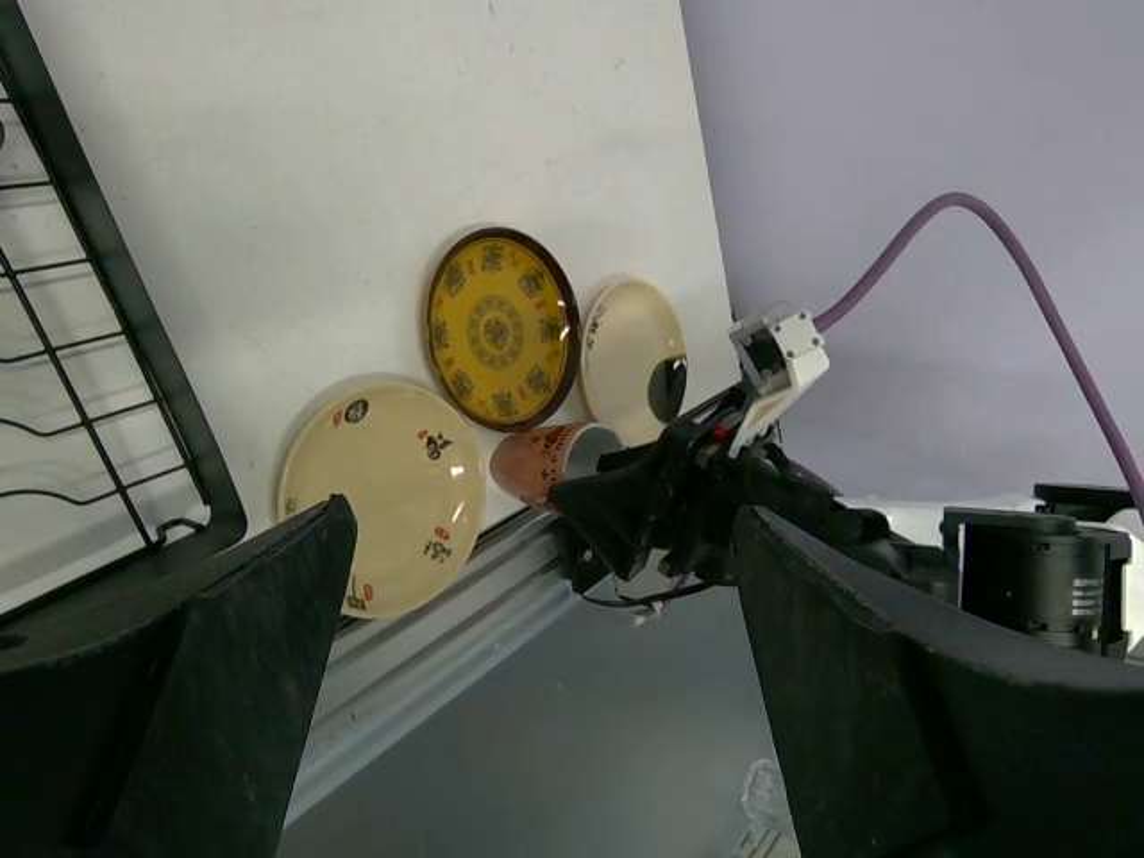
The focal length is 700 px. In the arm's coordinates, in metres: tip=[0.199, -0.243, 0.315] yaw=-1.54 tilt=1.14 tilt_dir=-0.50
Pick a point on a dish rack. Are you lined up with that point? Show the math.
Dish rack: pixel (117, 481)
Where the gripper would land if lowered straight down: (121, 473)
Offset right in the picture ≈ -0.003 m
Offset up in the picture ≈ -0.004 m
Picture right, in the arm's axes = (cos(yaw), sin(yaw)) = (cos(-1.54), sin(-1.54)) = (0.031, -1.000)
Picture up, in the arm's axes = (-sin(yaw), cos(yaw)) = (1.000, 0.031)
Move = offset right · picture right + offset up · picture up = -0.003 · (0.031, -1.000) + (-0.004) · (1.000, 0.031) = (-0.004, 0.003) m
Target = tip + move = (0.199, -0.243) + (-0.004, 0.003) = (0.195, -0.240) m
Distance to move = √((-0.004)² + 0.003²) = 0.005 m
Lined up (within 0.02 m)? 0.005 < 0.02, so yes
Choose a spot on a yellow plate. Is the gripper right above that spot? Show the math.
Yellow plate: pixel (503, 317)
Where the gripper would land if lowered straight down: (121, 473)
Offset right in the picture ≈ 0.250 m
Offset up in the picture ≈ 0.114 m
Picture right, in the arm's axes = (cos(yaw), sin(yaw)) = (cos(-1.54), sin(-1.54)) = (0.031, -1.000)
Picture up, in the arm's axes = (-sin(yaw), cos(yaw)) = (1.000, 0.031)
Move = offset right · picture right + offset up · picture up = 0.250 · (0.031, -1.000) + 0.114 · (1.000, 0.031) = (0.122, -0.246) m
Target = tip + move = (0.199, -0.243) + (0.122, -0.246) = (0.321, -0.489) m
Distance to move = √(0.122² + (-0.246)²) = 0.275 m
Lined up (within 0.02 m)? 0.275 ≥ 0.02, so no
